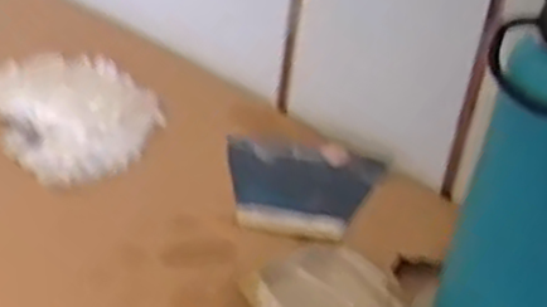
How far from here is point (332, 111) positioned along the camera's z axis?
88.8cm

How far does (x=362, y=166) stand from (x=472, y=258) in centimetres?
15.5

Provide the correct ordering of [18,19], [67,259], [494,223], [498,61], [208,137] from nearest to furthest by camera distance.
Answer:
[498,61] → [494,223] → [67,259] → [208,137] → [18,19]

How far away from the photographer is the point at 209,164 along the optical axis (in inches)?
30.51

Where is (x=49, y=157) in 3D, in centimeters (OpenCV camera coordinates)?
(-18.1, 0.3, 74.9)

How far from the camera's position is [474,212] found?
0.63m

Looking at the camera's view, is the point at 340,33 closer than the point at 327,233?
No

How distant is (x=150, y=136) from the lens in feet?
2.62

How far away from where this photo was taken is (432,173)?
906 mm

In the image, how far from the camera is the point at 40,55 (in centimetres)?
85.6

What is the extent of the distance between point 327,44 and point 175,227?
8.92 inches

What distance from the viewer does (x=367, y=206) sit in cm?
74.6

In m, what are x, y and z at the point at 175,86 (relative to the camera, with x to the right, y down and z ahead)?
(-0.090, -0.063, 0.853)

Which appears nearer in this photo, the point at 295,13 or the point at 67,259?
the point at 67,259

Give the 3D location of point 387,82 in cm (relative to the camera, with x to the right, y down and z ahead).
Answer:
(10.2, -6.4, 83.4)

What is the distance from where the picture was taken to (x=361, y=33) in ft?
2.62

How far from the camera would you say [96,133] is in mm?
761

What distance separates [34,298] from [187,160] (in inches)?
6.73

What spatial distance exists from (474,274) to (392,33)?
0.750 feet

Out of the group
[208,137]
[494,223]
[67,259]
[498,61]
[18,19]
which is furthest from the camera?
[18,19]

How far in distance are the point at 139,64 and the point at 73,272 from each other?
248 mm
